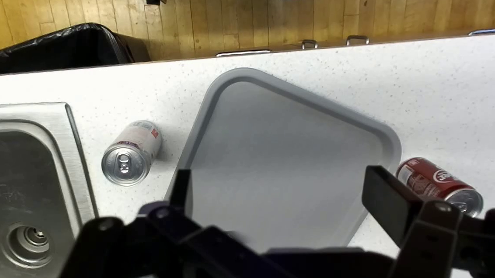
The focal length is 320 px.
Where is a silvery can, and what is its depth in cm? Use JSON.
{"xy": [136, 148], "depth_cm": 37.2}
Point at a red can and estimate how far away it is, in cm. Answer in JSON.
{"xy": [429, 180], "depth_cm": 42.9}
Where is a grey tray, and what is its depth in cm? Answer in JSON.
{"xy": [285, 144], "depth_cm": 47.7}
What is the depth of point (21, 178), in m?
0.632
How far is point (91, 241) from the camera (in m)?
0.098
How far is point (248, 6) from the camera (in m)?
1.213
